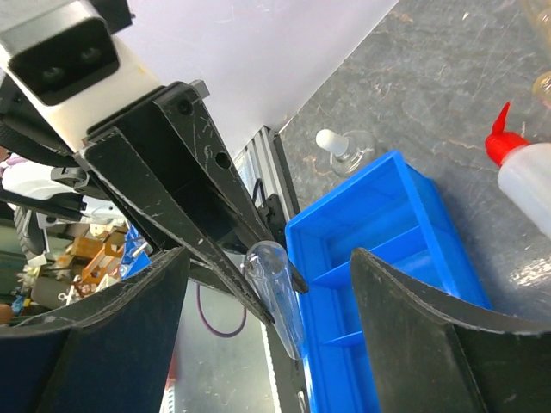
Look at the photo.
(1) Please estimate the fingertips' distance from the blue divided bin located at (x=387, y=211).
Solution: approximately 35.3 cm
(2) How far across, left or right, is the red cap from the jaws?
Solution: right: 23.4 cm
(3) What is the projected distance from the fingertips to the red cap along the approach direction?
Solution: approximately 18.6 cm
